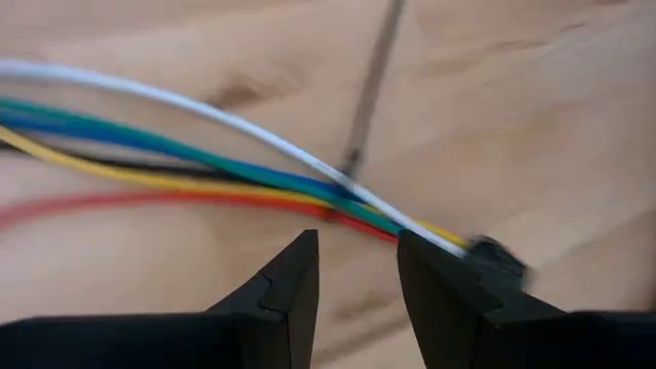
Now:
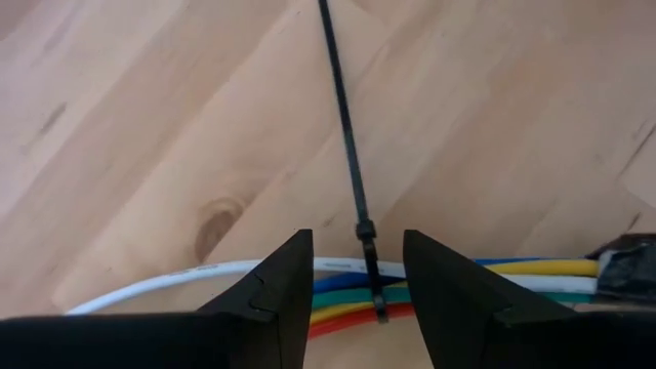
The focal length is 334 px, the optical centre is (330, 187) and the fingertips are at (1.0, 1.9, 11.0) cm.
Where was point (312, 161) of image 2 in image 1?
[335, 97]
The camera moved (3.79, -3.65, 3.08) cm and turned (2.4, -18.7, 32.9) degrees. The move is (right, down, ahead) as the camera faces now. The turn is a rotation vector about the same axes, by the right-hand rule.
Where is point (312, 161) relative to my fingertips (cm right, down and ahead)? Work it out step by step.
Match in image 1: (335, 97)
Lens distortion: small
Corrected for the turn = (335, 97) rotated by (-2.4, 18.7, -32.9) degrees = (393, 89)
Shift in x = 393 - 312 = 81 px
Pixels from centre = 393 - 330 = 63 px
Depth = (focal length · move right - pixels from centre · move ahead) / shift = (334 · 3.79 - 63 · 3.08) / 81 = (1265.86 - 194.04) / 81 = 1071.82 / 81 = 13.2 cm
Right of the camera = (x - centre x) · depth / focal length = (312 - 330) · 13.2 / 334 = -0.7 cm
Down from the camera = (y - centre y) · depth / focal length = (161 - 187) · 13.2 / 334 = -1.0 cm
From the fingertips = (right, down, depth) - fingertips = (-0.7, -1.0, 13.2) - (1.0, 1.9, 11.0) = (-1.7, -2.9, 2.2) cm
Would closing now pinch that exact spot? no
